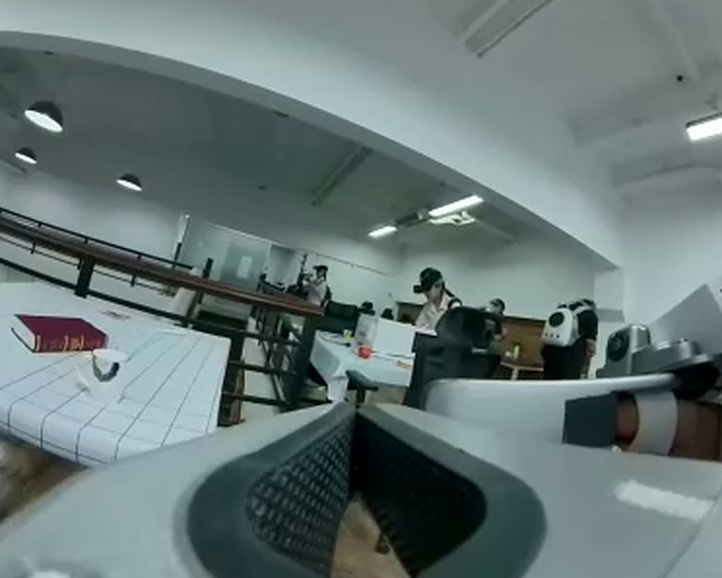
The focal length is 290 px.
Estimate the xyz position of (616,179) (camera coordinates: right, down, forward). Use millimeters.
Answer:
(3215, -1305, 2870)

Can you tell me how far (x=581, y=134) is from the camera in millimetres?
2547

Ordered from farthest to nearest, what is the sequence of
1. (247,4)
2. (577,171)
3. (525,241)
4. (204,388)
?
(525,241) → (577,171) → (247,4) → (204,388)

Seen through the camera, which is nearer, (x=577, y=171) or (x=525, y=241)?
(x=577, y=171)

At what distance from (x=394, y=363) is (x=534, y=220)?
180.3 centimetres

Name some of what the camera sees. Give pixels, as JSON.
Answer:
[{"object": "red book", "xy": [57, 334]}]

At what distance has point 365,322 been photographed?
2330 millimetres

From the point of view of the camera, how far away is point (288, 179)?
210.20 inches

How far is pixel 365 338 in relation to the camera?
2.24 metres

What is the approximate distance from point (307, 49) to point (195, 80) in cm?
74.9

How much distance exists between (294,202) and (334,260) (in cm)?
141.0

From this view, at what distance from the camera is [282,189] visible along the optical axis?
5370mm

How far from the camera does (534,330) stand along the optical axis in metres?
4.18

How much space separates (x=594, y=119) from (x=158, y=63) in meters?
3.91

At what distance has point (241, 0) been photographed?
4.409 ft

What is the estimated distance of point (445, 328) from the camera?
1190 mm

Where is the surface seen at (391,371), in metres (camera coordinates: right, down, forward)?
(0.174, 0.478, 1.671)

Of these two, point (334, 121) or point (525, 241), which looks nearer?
point (334, 121)
